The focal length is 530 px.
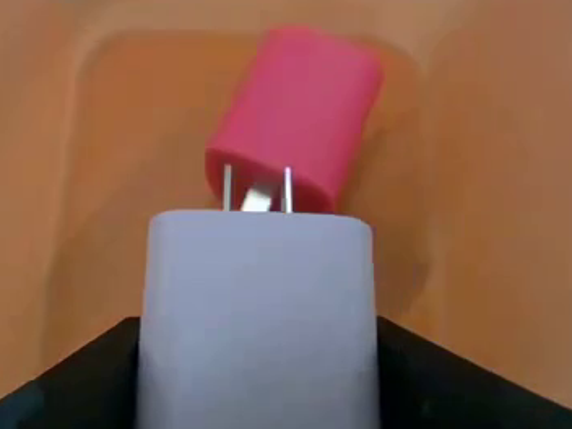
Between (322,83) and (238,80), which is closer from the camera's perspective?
(322,83)

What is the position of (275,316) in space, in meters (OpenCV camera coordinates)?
(-0.002, 0.017, 0.088)

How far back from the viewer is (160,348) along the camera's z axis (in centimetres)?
8.4

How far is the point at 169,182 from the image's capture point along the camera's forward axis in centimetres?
15.6

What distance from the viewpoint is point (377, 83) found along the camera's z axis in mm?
140

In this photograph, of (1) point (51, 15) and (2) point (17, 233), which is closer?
(2) point (17, 233)

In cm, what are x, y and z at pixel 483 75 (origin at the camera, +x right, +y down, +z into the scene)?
(6.1, -4.3, 17.9)

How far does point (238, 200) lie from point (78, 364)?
0.068m

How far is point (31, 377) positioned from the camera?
5.28 inches

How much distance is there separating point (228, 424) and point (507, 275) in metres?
0.108

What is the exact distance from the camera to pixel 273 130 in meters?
0.127

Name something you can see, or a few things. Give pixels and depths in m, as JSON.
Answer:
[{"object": "pink cube", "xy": [299, 111], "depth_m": 0.130}]

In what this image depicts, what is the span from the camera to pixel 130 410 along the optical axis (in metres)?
0.087

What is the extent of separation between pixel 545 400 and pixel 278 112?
3.25 inches

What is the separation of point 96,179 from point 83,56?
0.143 feet

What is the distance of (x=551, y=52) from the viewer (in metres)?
0.185

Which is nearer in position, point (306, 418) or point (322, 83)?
point (306, 418)

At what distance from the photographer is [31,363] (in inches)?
5.32
